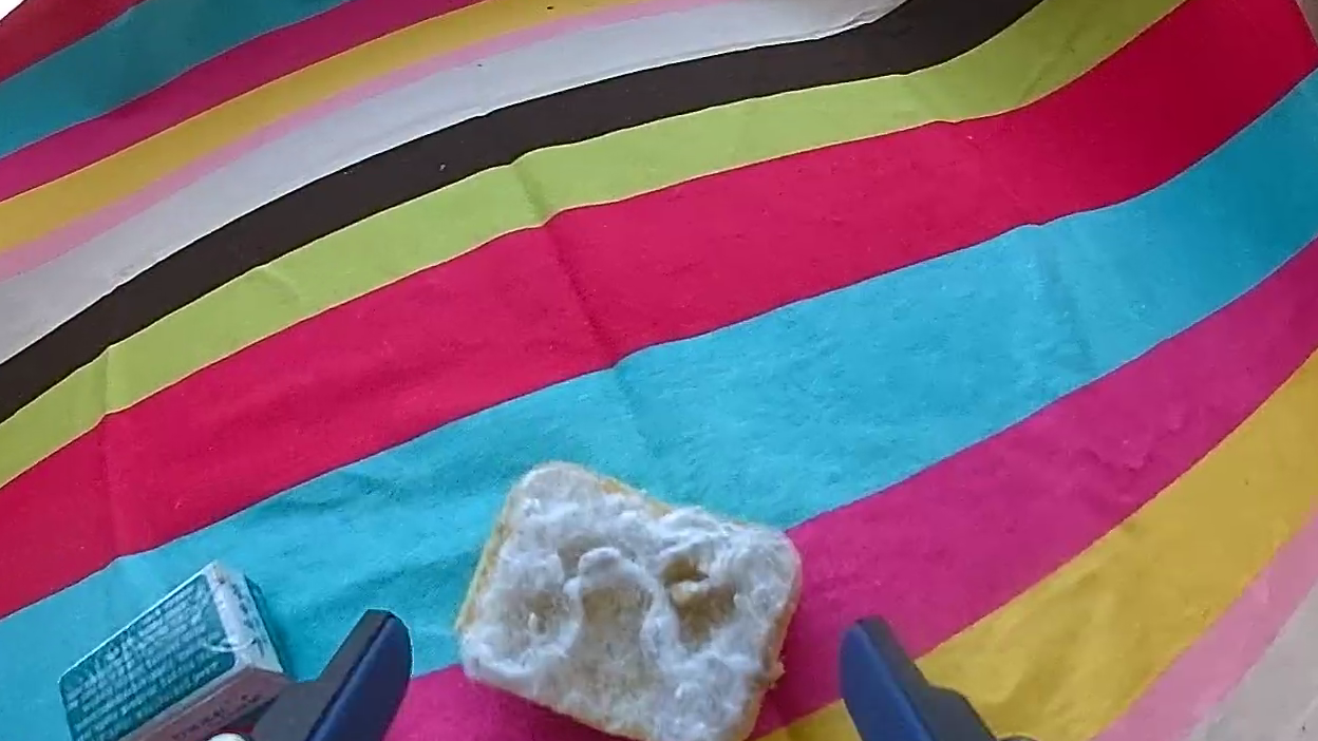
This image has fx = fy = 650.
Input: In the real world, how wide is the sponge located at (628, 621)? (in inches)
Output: 2.5 in or so.
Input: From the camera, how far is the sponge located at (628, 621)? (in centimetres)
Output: I'd say 11.9 cm.
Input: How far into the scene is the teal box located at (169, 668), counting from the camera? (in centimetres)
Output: Maybe 12.1 cm.
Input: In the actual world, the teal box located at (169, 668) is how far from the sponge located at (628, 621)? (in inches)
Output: It comes to 4.4 in.
